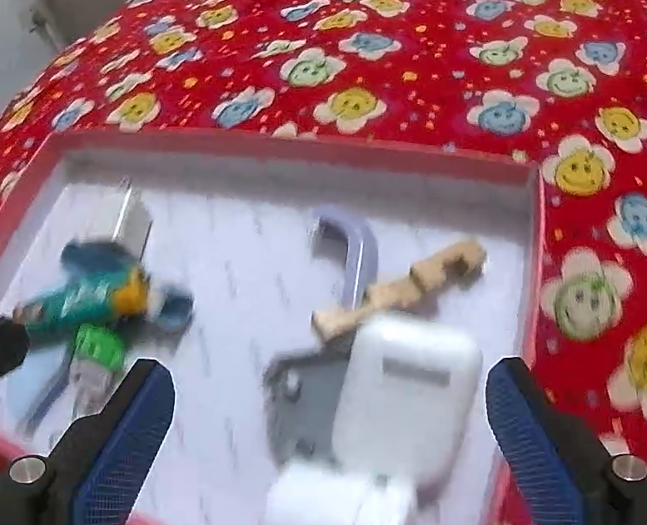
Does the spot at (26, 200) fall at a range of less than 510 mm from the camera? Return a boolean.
true
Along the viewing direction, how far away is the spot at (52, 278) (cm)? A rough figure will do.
Its depth is about 26 cm.
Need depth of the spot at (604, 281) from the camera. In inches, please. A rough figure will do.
Around 8 in.
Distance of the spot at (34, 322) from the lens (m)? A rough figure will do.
0.22 m.
